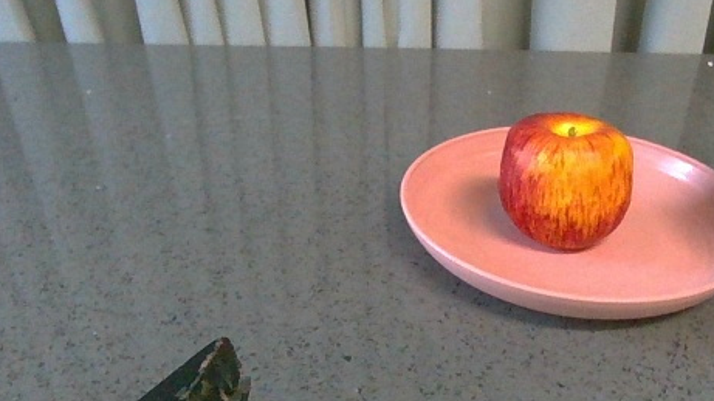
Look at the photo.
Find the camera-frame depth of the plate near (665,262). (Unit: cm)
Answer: 32.9 centimeters
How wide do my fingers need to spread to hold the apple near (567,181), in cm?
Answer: 6.6 centimeters
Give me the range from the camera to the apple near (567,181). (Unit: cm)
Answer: 29.9 centimeters
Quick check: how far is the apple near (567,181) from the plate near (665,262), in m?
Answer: 0.078 meters
